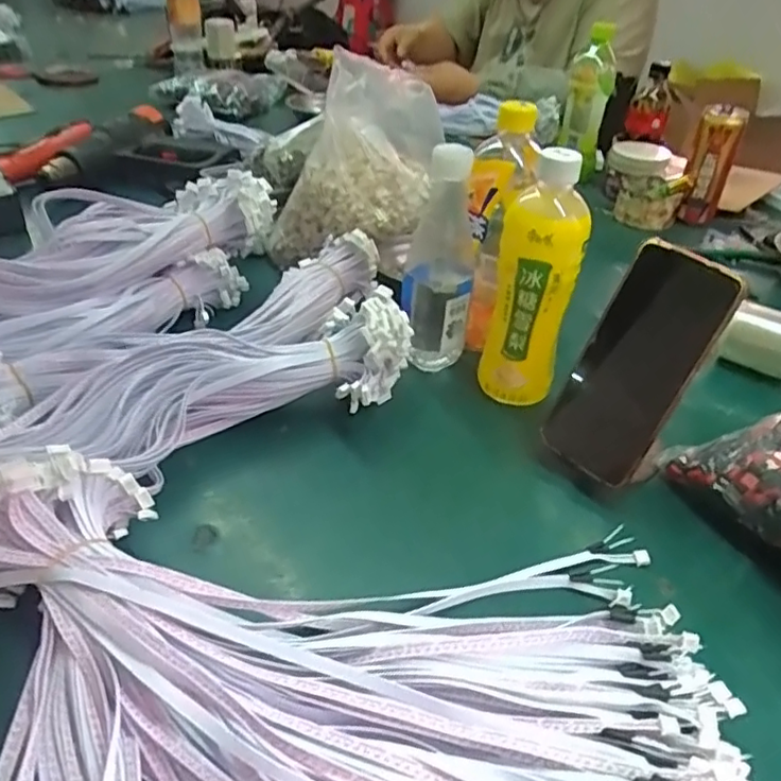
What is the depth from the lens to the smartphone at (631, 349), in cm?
46.1
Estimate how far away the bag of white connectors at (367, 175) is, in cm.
69.9
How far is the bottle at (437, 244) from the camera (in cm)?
57.1
